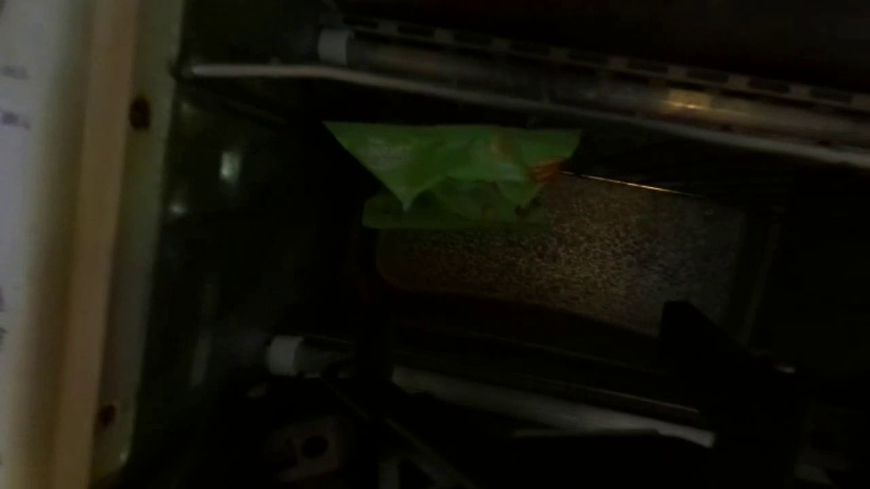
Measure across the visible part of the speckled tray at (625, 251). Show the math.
Real span ≈ 8.1 cm
Edge pixels: (547, 308), (571, 179)
Apparent span = √((571 − 547)² + (308 − 179)²) = 131 px
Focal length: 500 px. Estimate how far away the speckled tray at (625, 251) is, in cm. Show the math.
Distance = focal length × real span / apparent span = 500 × 8.1 / 131 = 30.9 cm
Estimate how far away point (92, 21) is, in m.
0.090
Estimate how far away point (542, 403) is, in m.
0.199
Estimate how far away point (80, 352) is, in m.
0.097
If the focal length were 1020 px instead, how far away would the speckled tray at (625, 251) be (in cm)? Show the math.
Distance = focal length × real span / apparent span = 1020 × 8.1 / 131 = 63.1 cm
